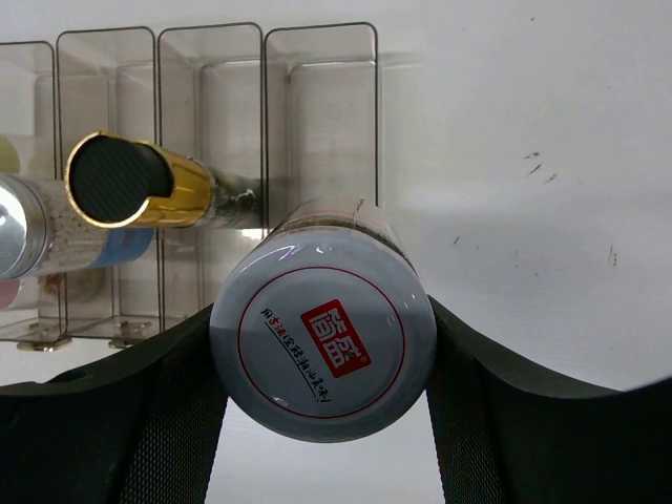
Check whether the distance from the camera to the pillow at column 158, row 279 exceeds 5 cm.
Not in frame
